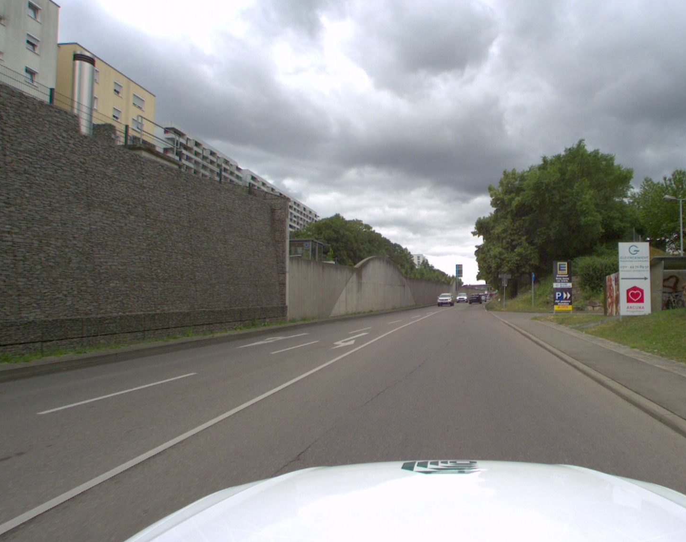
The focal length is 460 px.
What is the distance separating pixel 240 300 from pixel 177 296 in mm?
3609

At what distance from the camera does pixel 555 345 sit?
10890 millimetres

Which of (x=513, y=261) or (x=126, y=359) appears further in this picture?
(x=513, y=261)

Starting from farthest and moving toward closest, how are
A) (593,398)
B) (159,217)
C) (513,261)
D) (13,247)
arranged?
(513,261), (159,217), (13,247), (593,398)

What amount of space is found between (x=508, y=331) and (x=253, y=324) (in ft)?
34.4

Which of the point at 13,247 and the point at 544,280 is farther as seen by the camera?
the point at 544,280

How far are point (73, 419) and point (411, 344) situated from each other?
864 centimetres

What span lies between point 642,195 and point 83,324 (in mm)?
57483

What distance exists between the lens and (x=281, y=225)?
23357 mm

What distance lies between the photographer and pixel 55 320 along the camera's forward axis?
1232cm

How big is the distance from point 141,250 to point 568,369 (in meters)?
12.9

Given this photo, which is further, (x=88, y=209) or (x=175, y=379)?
(x=88, y=209)

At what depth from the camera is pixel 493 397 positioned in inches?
246

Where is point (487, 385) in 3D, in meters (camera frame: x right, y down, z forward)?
(2.32, 1.81, 7.00)

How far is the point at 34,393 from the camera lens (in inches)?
335

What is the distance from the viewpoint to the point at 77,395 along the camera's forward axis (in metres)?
8.12

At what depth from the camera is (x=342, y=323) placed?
24797 millimetres

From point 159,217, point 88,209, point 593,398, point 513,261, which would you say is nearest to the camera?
point 593,398

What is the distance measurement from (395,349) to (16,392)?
7499mm

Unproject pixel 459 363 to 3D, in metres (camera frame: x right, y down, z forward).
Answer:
(2.48, 1.92, 9.29)

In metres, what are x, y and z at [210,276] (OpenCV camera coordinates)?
(-4.66, 0.24, 18.48)

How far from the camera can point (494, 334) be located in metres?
15.1

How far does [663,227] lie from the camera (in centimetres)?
3991
